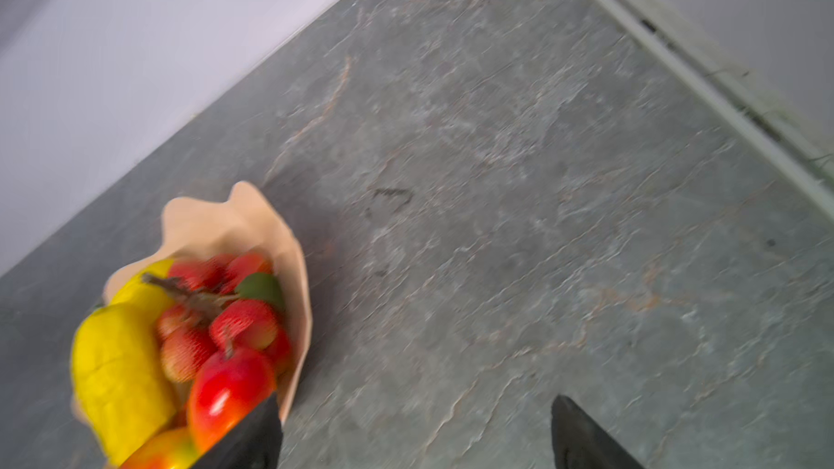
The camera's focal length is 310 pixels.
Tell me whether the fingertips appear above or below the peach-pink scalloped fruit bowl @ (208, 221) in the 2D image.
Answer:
below
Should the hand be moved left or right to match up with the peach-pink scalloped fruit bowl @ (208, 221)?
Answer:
left
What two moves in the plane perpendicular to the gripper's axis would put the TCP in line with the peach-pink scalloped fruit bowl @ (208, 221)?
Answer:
left: 20.0 centimetres / down: 3.6 centimetres
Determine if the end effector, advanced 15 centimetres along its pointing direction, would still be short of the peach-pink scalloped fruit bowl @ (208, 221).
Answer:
yes
